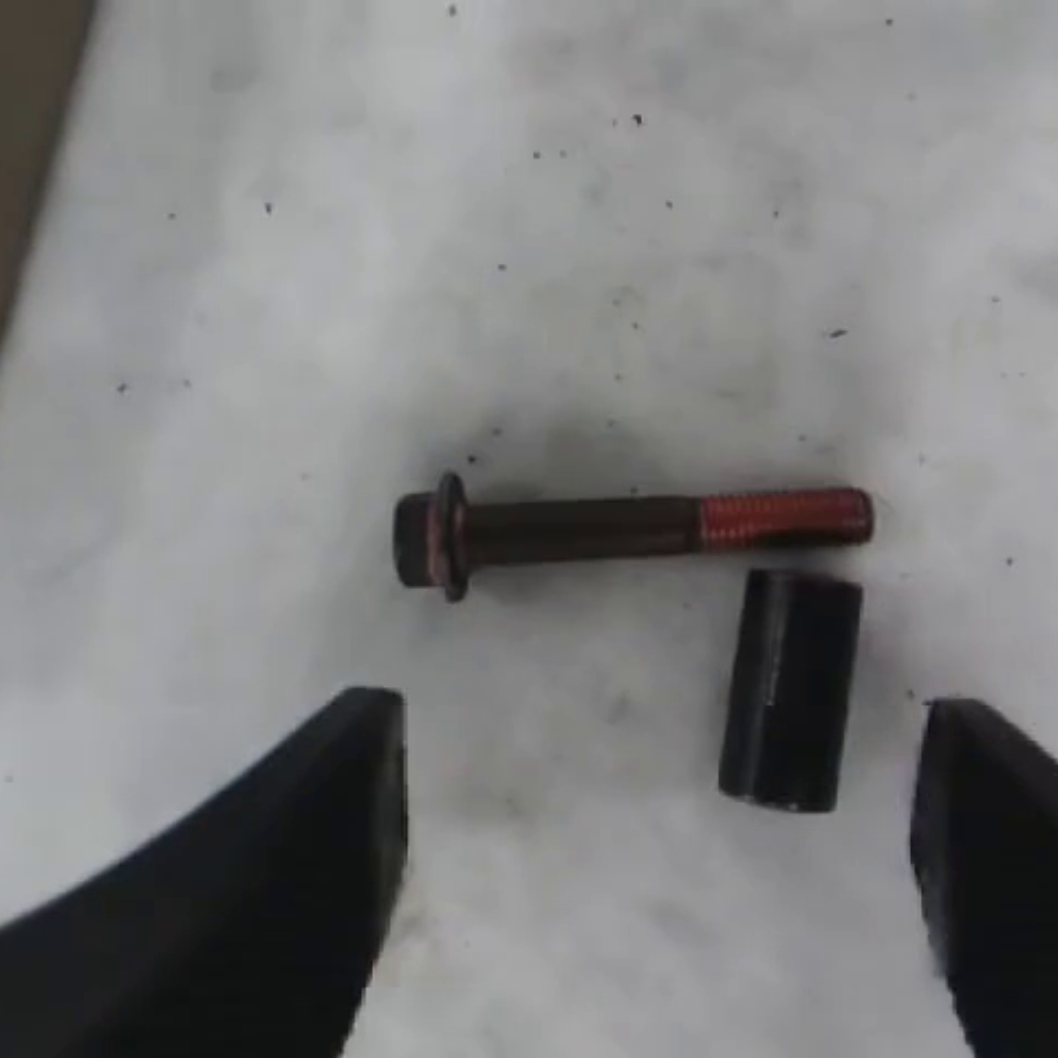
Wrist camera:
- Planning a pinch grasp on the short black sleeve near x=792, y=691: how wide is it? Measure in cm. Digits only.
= 1.8
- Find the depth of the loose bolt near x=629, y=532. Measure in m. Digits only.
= 0.170
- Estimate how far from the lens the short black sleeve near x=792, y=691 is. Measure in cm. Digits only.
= 16.4
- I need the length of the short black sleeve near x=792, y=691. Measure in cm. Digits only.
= 3.5
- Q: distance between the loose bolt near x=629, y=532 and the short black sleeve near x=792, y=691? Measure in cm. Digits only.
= 3.5
